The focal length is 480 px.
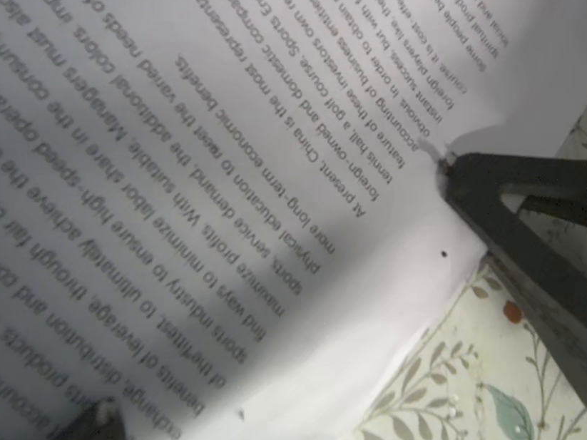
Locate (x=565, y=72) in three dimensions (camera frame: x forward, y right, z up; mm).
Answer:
(171, 107, 54)

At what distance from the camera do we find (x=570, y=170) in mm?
129

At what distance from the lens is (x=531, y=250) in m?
0.126

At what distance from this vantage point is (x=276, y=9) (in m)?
0.121

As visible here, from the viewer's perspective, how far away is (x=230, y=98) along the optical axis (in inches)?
4.60

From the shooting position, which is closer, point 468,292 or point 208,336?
point 208,336

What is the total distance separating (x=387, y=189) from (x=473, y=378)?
0.065 m

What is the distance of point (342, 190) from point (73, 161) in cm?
6.4

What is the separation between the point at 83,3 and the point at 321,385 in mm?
100

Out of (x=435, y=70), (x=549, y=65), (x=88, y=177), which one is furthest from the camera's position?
(x=549, y=65)

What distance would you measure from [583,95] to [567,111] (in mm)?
13

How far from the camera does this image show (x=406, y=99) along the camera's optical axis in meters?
0.139

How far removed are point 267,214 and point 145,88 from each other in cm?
3.9

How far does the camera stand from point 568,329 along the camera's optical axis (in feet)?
0.401

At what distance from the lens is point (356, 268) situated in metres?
0.134

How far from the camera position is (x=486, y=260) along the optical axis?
15.4cm

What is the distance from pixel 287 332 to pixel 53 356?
4.9cm

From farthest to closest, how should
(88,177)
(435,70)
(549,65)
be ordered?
1. (549,65)
2. (435,70)
3. (88,177)

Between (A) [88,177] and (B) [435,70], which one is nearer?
(A) [88,177]

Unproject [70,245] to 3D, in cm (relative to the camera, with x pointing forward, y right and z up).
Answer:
(10.5, -4.3, -0.4)

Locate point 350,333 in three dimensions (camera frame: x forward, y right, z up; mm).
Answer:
(133, 16, -28)

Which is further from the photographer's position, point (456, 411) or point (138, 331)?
point (456, 411)

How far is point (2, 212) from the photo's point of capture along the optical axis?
10.0cm
